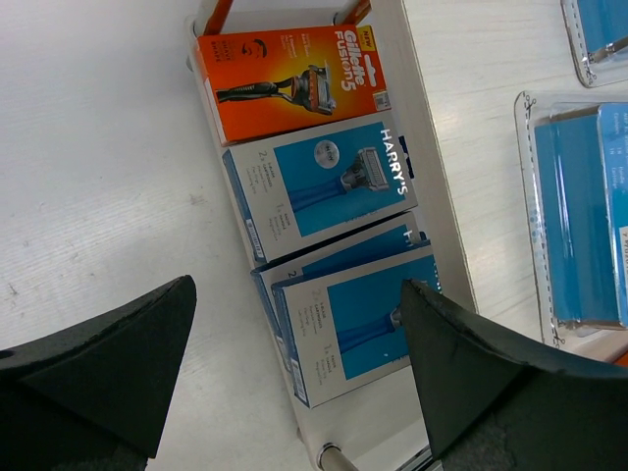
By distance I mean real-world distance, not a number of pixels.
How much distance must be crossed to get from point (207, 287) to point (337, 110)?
0.790 feet

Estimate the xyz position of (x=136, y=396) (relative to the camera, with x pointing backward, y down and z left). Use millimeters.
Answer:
(-100, 41, 46)

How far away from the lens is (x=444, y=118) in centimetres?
13.0

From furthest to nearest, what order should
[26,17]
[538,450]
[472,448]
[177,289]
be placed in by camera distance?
[26,17] → [177,289] → [472,448] → [538,450]

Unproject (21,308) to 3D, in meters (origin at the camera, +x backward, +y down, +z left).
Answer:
(-0.365, 0.066, 0.278)

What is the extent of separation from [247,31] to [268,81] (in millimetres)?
52

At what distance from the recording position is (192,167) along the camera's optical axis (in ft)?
1.42

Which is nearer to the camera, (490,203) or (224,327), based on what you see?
(490,203)

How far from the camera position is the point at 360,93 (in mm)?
420

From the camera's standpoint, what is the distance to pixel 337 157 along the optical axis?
39.5 cm

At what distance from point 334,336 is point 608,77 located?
0.27m

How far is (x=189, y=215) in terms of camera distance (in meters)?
0.43

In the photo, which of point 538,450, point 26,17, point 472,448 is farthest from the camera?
point 26,17

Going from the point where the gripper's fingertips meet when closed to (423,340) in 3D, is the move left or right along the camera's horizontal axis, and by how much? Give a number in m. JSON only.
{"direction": "right", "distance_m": 0.040}

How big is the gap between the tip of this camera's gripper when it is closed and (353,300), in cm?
22.0

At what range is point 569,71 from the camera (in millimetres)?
160

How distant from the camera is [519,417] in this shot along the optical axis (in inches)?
2.55

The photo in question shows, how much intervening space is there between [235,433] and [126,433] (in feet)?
1.30

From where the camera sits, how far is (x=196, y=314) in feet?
1.41

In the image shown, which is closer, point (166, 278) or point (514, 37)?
point (514, 37)

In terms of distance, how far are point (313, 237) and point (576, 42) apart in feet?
0.85

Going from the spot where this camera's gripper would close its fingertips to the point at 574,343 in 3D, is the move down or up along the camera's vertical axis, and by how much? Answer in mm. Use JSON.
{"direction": "down", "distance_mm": 25}

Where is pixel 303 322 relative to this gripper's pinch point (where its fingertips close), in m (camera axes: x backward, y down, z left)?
(-0.191, 0.055, 0.002)

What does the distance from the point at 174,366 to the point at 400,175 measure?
352 mm

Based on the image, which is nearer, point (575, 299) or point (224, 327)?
point (575, 299)

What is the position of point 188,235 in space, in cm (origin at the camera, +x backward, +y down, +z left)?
(-43.0, -0.4, 13.7)

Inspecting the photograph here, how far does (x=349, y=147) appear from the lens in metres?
0.40
